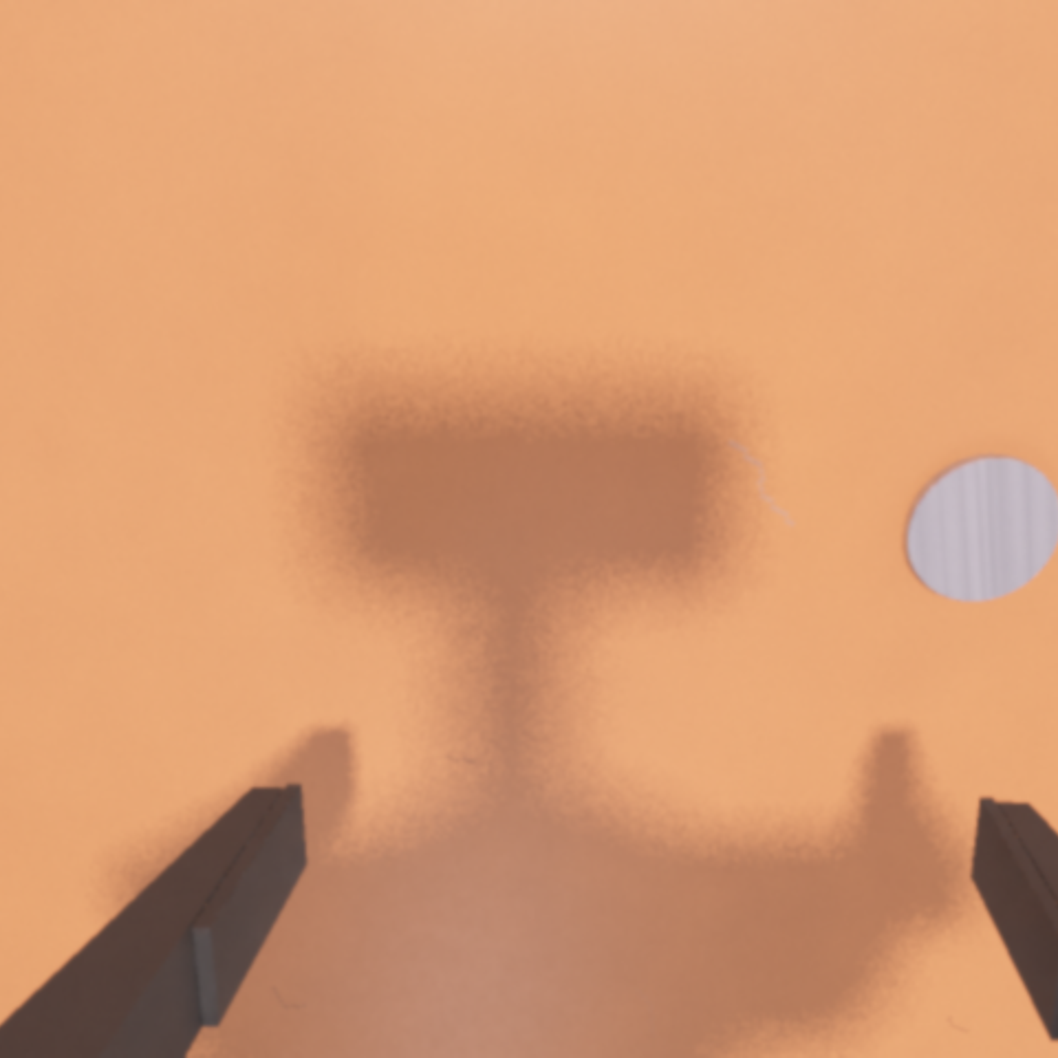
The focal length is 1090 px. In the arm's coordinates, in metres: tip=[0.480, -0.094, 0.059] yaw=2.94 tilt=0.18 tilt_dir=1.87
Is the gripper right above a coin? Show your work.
Coin: at (981, 527)
Going straight down, the gripper lands at: (623, 665)
Error right in the picture ≈ 0.045 m
Error up in the picture ≈ 0.019 m
Picture right, in the arm's axes = (cos(yaw), sin(yaw)) = (cos(2.94), sin(2.94)) = (-0.980, 0.200)
Picture up, in the arm's axes = (-sin(yaw), cos(yaw)) = (-0.200, -0.980)
Move = error right × picture right + error up × picture up = 0.045 × (-0.980, 0.200) + 0.019 × (-0.200, -0.980) = (-0.048, -0.010) m
New position = tip + move = (0.480, -0.094) + (-0.048, -0.010) = (0.432, -0.104) m
Distance to move = √((-0.048)² + (-0.010)²) = 0.049 m
Lined up (within 0.02 m)? 0.049 ≥ 0.02, so no
